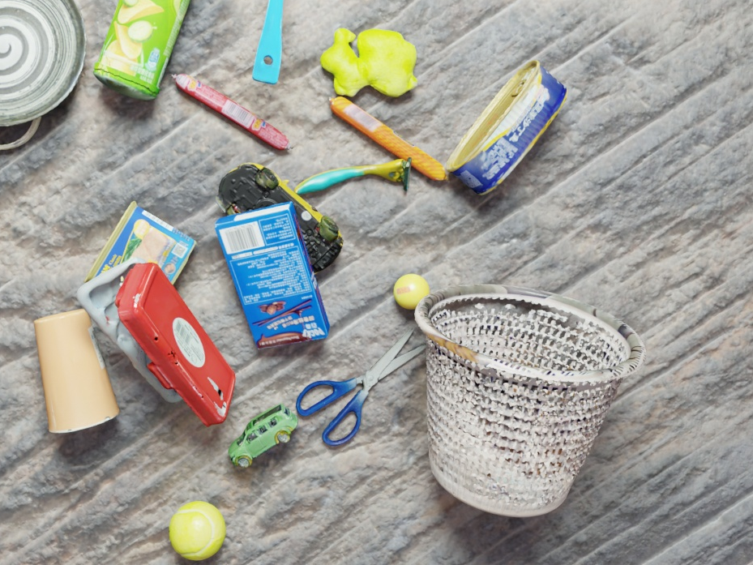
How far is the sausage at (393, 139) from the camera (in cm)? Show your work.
Endpoints: (331, 100), (447, 178)
Real size ~ 15.6 cm
Apparent size = sqrt((447 - 331)**2 + (178 - 100)**2) = 140 px
Focal length ~ 740 px
Depth = focal length * real size / apparent size = 740 * 15.6 / 140 = 82.5 cm
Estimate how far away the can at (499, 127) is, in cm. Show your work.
Endpoints: (551, 75), (464, 184)
Real size ~ 15.2 cm
Apparent size = sqrt((551 - 464)**2 + (184 - 75)**2) = 139 px
Depth = focal length * real size / apparent size = 740 * 15.2 / 139 = 80.9 cm
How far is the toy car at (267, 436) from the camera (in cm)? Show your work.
Endpoints: (229, 456), (295, 414)
Real size ~ 9.1 cm
Apparent size = sqrt((295 - 229)**2 + (456 - 414)**2) = 78 px
Depth = focal length * real size / apparent size = 740 * 9.1 / 78 = 86.3 cm
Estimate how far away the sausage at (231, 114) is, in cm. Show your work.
Endpoints: (173, 75), (288, 147)
Real size ~ 14.8 cm
Apparent size = sqrt((288 - 173)**2 + (147 - 75)**2) = 136 px
Depth = focal length * real size / apparent size = 740 * 14.8 / 136 = 80.5 cm
